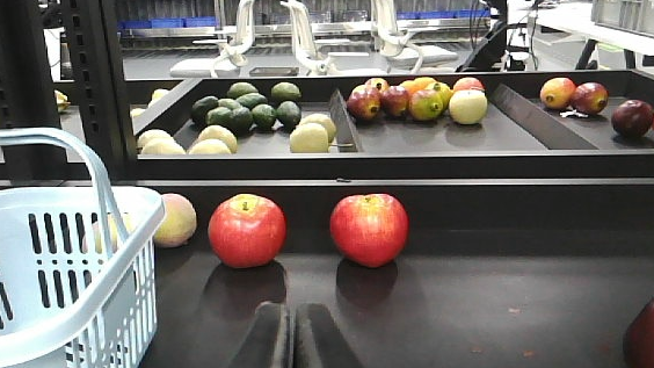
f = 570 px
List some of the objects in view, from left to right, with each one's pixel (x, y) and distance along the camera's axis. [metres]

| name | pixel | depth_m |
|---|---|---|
| red apple | [245, 230] | 0.695 |
| red apple | [363, 103] | 1.336 |
| red apple | [371, 230] | 0.689 |
| red apple | [394, 99] | 1.370 |
| red apple | [470, 83] | 1.434 |
| red apple | [557, 93] | 1.368 |
| red apple | [589, 98] | 1.317 |

